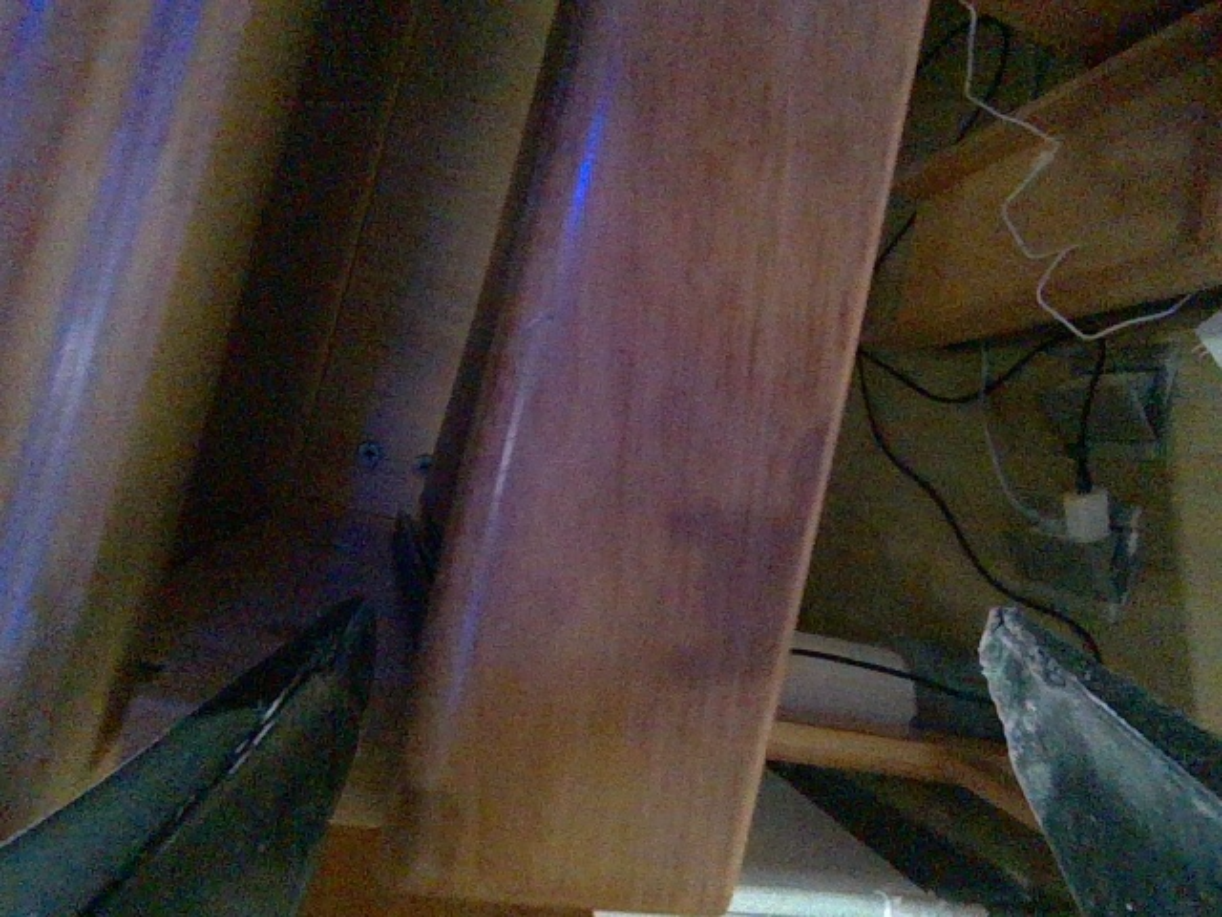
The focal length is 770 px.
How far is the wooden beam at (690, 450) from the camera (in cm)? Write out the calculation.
Real size ≈ 4.6 cm
Edge pixels: (471, 404), (825, 479)
Size in pixels = √((825 - 471)² + (479 - 404)²) = 362 px
Depth = focal length · real size / size in pixels = 770 · 4.6 / 362 = 9.8 cm
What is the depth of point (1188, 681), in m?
0.64
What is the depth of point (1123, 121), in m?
0.75
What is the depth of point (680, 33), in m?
0.09
